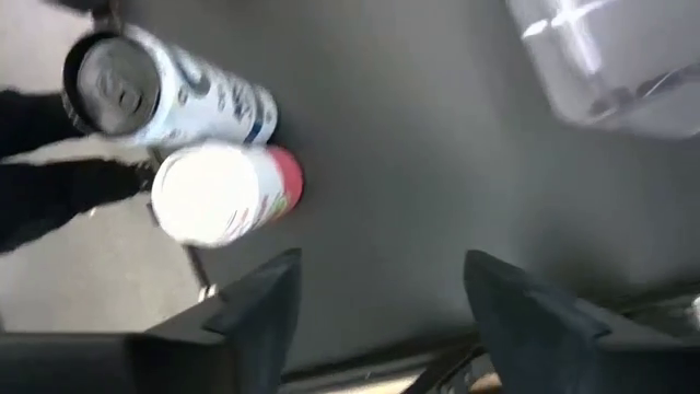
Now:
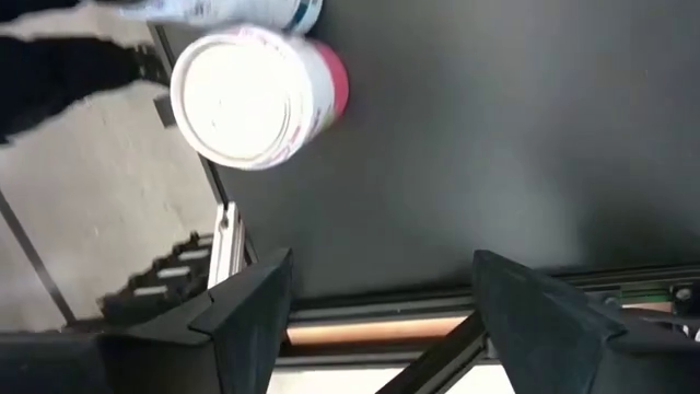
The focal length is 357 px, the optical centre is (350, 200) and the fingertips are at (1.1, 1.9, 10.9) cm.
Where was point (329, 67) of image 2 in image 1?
[280, 165]
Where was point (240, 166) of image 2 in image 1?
[207, 246]
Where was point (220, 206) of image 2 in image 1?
[203, 288]
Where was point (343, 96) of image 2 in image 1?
[297, 186]
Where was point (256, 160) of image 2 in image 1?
[216, 236]
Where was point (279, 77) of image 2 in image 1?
[231, 174]
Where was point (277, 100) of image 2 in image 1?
[232, 192]
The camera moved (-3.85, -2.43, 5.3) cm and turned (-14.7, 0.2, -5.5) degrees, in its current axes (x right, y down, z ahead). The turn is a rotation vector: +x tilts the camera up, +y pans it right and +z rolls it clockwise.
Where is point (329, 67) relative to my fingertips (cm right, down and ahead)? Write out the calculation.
Match in image 1: (280, 165)
Lens distortion: small
Corrected for the turn = (280, 165) rotated by (14.7, -0.2, 5.5) degrees = (283, 61)
Parallax in x = 283 − 329 = -46 px
Pixels from centre = 283 − 350 = -67 px
Depth = (focal length × move right − pixels from centre × move ahead) / parallax = (357 × (-3.85) − (-67) × 5.3) / (-46) = (-1374.45 − (-355.1)) / (-46) = -1019.35 / (-46) = 22.2 cm
Right of the camera = (x − centre x) × depth / focal length = (329 − 350) × 22.2 / 357 = -1.3 cm
Down from the camera = (y − centre y) × depth / focal length = (67 − 200) × 22.2 / 357 = -8.3 cm
From the fingertips = (right, down, depth) − fingertips = (-1.3, -8.3, 22.2) − (1.1, 1.9, 10.9) = (-2.4, -10.2, 11.3) cm
Would closing now pinch that exact spot? no
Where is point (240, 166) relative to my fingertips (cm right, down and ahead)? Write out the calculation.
Match in image 1: (207, 246)
Lens distortion: small
Corrected for the turn = (207, 246) rotated by (14.7, -0.2, 5.5) degrees = (205, 140)
Parallax in x = 205 − 240 = -35 px
Pixels from centre = 205 − 350 = -145 px
Depth = (focal length × move right − pixels from centre × move ahead) / parallax = (357 × (-3.85) − (-145) × 5.3) / (-35) = (-1374.45 − (-768.5)) / (-35) = -605.95 / (-35) = 17.3 cm
Right of the camera = (x − centre x) × depth / focal length = (240 − 350) × 17.3 / 357 = -5.3 cm
Down from the camera = (y − centre y) × depth / focal length = (166 − 200) × 17.3 / 357 = -1.6 cm
From the fingertips = (right, down, depth) − fingertips = (-5.3, -1.6, 17.3) − (1.1, 1.9, 10.9) = (-6.4, -3.5, 6.4) cm
Would closing now pinch that exact spot? no
